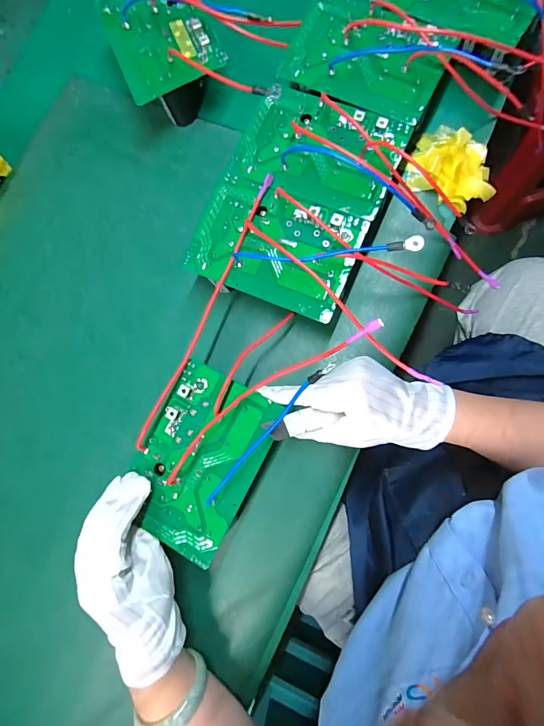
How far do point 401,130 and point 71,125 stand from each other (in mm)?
407

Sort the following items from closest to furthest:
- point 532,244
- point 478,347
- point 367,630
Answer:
point 367,630, point 478,347, point 532,244

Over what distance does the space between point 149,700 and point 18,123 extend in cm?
65.7

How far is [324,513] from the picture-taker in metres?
0.394

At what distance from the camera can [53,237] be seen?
0.474 meters

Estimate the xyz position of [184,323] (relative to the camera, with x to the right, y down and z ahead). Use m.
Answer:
(-0.099, -0.045, 0.440)

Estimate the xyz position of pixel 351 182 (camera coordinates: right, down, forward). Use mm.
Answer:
(77, -176, 369)

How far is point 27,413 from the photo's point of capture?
0.461 metres

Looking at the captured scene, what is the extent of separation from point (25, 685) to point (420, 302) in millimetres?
588

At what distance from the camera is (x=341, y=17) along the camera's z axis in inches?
15.52

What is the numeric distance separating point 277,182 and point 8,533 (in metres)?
0.487

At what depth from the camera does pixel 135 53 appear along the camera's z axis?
42.7 centimetres

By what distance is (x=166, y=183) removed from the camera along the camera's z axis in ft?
1.521

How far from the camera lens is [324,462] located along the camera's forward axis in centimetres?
39.7

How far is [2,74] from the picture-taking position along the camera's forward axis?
0.515m

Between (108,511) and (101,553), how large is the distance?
32 millimetres

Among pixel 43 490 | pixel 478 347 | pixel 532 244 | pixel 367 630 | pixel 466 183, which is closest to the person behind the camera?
pixel 367 630

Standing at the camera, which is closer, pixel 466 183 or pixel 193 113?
pixel 466 183

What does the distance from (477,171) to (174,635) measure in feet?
1.774

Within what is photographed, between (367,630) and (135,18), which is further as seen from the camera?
(135,18)

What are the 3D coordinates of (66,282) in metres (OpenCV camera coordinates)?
(-0.245, -0.096, 0.467)

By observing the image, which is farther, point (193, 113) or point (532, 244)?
point (532, 244)

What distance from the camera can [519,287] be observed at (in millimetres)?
580
